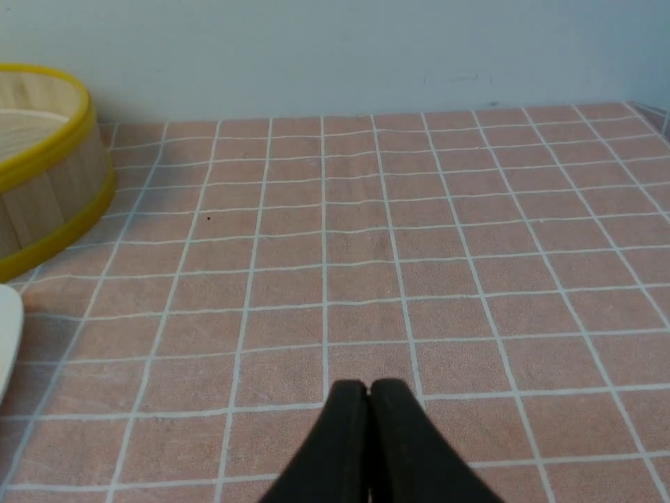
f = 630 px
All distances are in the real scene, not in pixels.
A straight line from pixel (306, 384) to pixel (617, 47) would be 43.7 cm long.
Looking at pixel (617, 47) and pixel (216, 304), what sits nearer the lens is pixel (216, 304).
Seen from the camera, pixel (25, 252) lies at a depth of 39.8 cm.
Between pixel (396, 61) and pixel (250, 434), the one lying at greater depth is pixel (396, 61).
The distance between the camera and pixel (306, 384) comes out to 32.0 cm.
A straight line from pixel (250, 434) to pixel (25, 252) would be 20.3 cm long.
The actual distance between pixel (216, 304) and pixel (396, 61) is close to 30.3 cm.
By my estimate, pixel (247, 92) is 57.3 cm from the camera.
